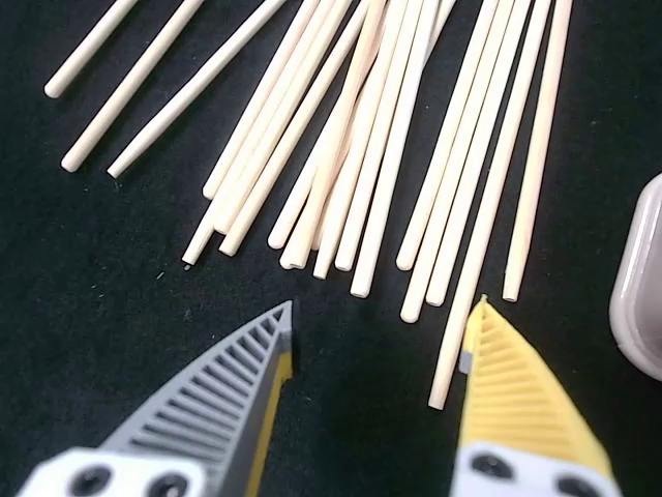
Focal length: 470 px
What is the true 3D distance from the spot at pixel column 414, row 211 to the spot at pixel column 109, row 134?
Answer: The 3D distance between the spot at pixel column 414, row 211 and the spot at pixel column 109, row 134 comes to 12.6cm.
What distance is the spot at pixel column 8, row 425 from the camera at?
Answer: Measured from the camera, the spot at pixel column 8, row 425 is 15.9cm away.
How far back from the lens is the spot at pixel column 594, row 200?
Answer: Seen from the camera, the spot at pixel column 594, row 200 lies at a depth of 17.2cm.
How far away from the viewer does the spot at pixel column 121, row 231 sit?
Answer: The distance between the lens and the spot at pixel column 121, row 231 is 17.8cm.
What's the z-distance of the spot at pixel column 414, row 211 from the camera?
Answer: The spot at pixel column 414, row 211 appears at a camera distance of 17.4cm.
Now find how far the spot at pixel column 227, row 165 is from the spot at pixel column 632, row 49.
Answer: The estimated distance from the spot at pixel column 227, row 165 to the spot at pixel column 632, row 49 is 16.9cm.
